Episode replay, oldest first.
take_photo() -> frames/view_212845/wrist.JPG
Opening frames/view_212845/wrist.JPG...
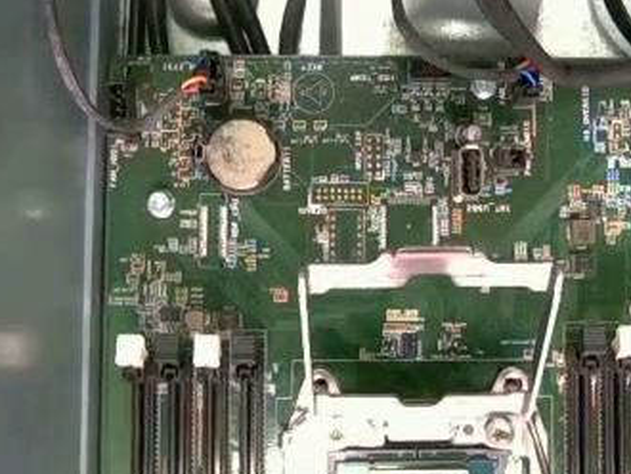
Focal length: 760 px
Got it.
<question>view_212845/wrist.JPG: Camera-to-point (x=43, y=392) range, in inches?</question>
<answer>7.6 in</answer>
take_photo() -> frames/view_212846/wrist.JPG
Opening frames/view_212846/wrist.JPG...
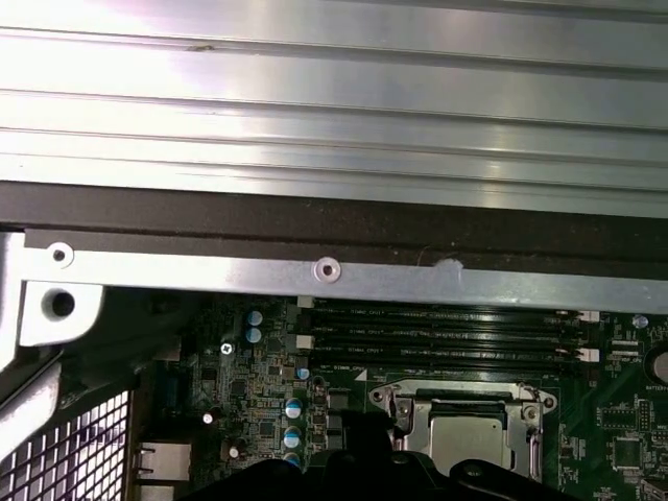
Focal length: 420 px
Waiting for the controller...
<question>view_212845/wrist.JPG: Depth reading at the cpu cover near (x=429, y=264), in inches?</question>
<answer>8.5 in</answer>
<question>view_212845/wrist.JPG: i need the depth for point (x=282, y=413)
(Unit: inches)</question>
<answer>8.8 in</answer>
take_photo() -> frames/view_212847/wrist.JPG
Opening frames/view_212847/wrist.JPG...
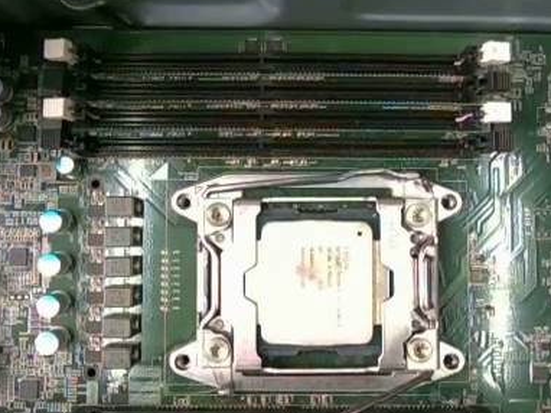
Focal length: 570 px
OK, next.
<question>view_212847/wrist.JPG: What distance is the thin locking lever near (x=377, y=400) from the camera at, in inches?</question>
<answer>7.8 in</answer>
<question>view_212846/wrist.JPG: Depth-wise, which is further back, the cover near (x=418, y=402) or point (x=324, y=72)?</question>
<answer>point (x=324, y=72)</answer>
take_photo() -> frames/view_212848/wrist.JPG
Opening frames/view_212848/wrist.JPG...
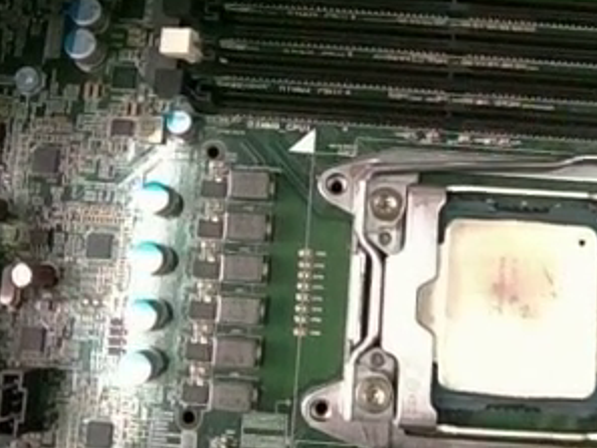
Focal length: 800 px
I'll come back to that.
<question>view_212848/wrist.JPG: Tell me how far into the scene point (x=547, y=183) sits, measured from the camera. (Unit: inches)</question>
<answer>7.8 in</answer>
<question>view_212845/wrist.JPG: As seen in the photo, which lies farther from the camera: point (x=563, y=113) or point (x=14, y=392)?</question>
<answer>point (x=563, y=113)</answer>
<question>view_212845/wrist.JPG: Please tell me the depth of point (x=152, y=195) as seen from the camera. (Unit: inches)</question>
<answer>8.8 in</answer>
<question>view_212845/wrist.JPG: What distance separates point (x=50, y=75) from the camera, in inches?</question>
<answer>7.6 in</answer>
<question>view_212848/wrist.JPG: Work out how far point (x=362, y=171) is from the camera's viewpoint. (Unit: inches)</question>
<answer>7.9 in</answer>
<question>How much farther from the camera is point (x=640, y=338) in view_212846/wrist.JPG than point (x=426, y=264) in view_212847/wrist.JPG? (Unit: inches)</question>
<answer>1.3 in</answer>
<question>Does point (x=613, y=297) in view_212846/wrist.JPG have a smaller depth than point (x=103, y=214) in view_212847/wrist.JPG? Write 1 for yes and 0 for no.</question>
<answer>1</answer>
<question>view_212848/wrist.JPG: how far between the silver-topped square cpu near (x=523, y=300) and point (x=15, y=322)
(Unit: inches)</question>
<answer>5.0 in</answer>
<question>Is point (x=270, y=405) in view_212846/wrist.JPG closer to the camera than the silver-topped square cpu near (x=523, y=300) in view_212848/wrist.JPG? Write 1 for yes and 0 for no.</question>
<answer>0</answer>
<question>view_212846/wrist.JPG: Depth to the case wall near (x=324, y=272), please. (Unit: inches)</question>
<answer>3.1 in</answer>
